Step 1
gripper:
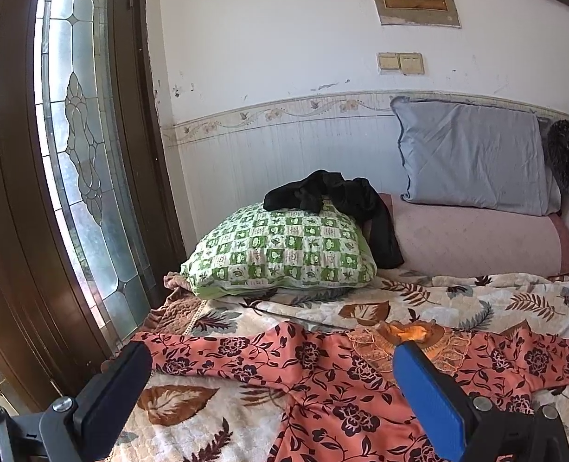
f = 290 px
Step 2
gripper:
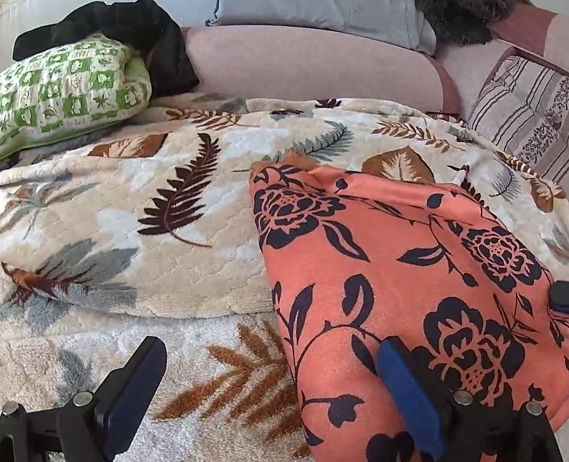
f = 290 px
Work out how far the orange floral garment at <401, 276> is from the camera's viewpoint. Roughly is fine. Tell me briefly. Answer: The orange floral garment at <401, 276> sits about 14 centimeters away.
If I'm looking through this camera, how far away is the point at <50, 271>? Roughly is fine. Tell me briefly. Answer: It's about 18 centimeters away.
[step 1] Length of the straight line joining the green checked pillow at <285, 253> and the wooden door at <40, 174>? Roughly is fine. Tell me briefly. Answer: Somewhere around 79 centimeters.
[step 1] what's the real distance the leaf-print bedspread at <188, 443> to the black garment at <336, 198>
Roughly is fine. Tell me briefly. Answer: The distance is about 73 centimeters.
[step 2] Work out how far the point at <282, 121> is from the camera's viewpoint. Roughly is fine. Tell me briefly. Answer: 47 centimeters, roughly.
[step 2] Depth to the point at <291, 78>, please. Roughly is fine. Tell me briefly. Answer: I'd say 53 centimeters.
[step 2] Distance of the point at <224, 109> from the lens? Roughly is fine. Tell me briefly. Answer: I'd estimate 51 centimeters.
